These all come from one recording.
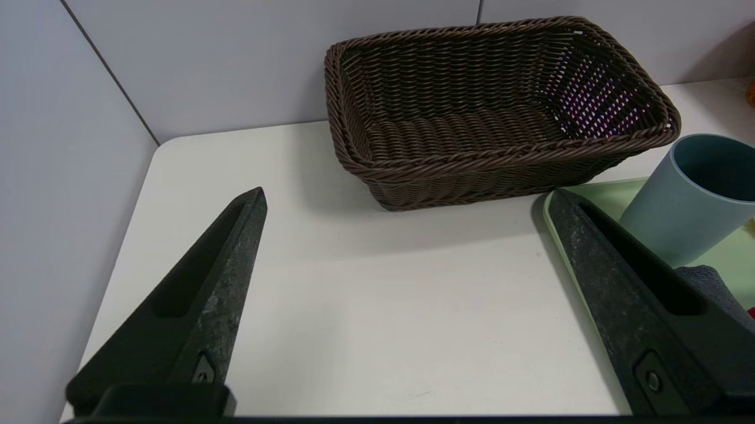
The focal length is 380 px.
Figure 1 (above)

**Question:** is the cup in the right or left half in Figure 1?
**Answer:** right

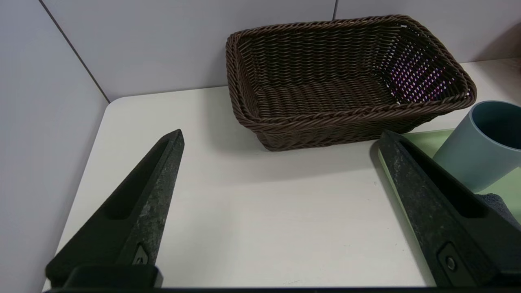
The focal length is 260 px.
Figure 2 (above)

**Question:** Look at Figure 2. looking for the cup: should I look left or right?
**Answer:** right

